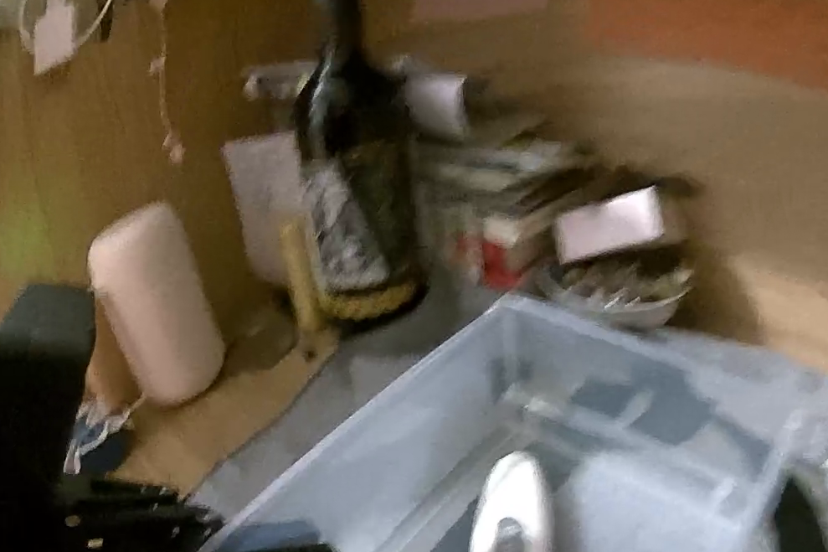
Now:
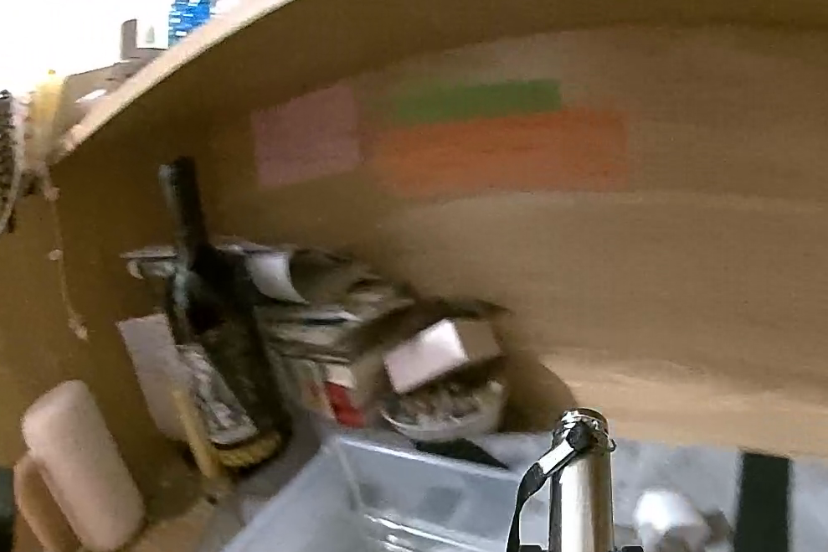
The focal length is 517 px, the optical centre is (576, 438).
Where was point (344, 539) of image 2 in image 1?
[486, 423]
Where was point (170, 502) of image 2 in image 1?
[256, 353]
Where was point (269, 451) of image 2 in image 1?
[397, 304]
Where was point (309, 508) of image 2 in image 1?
[451, 379]
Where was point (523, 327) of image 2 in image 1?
[718, 219]
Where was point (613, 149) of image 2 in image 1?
out of view
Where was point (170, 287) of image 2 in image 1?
[303, 102]
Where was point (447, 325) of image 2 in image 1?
[641, 194]
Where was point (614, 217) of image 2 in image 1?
out of view
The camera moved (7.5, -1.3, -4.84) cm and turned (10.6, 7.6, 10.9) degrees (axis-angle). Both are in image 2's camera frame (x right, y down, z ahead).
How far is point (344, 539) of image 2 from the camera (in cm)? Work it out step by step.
Match in image 1: (486, 423)
Lens distortion: too large to triangulate
Estimated depth ≈ 32.6 cm
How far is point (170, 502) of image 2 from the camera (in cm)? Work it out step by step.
Match in image 1: (256, 353)
Lens distortion: too large to triangulate
Estimated depth ≈ 39.1 cm
